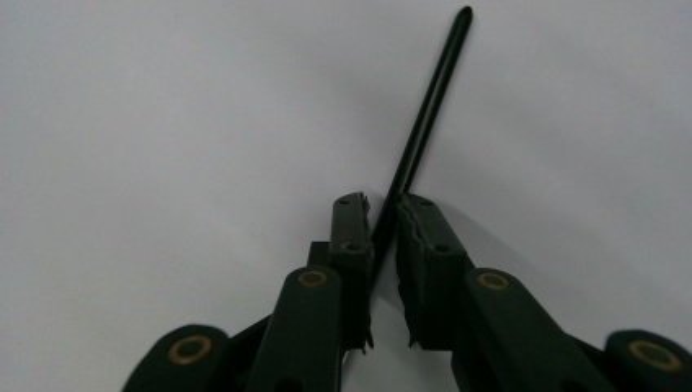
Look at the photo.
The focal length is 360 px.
Is the distance from the camera to point [475, 299] smaller than the distance from the camera to the thin brush at [425, 123]? Return JSON. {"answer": true}
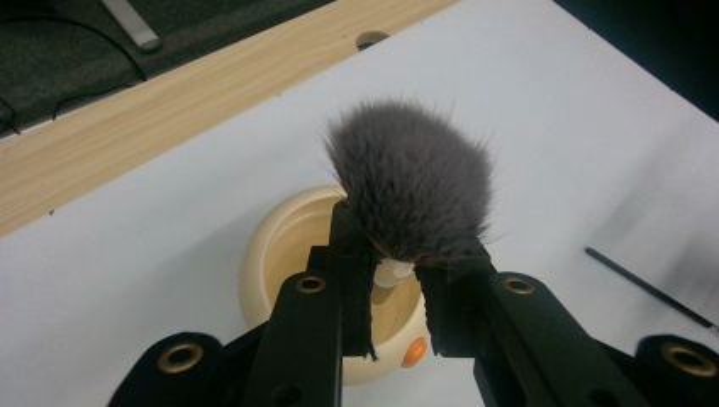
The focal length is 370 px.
Is the distance from the camera to point [618, 146] smaller than the distance from the camera to the thin brush at [650, 287]? Return JSON. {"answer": false}
